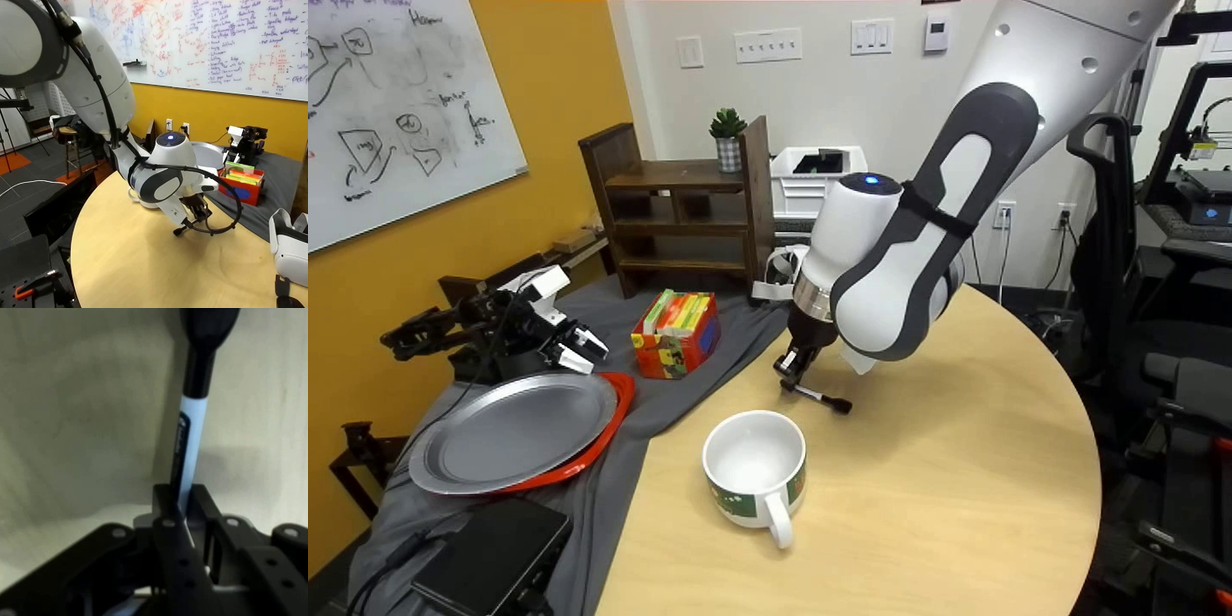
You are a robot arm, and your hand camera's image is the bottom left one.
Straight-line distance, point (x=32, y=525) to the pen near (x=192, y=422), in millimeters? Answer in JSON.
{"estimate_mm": 105}
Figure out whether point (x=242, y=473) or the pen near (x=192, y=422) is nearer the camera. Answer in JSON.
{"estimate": "pen near (x=192, y=422)"}
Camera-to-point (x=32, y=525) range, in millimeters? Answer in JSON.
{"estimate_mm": 187}
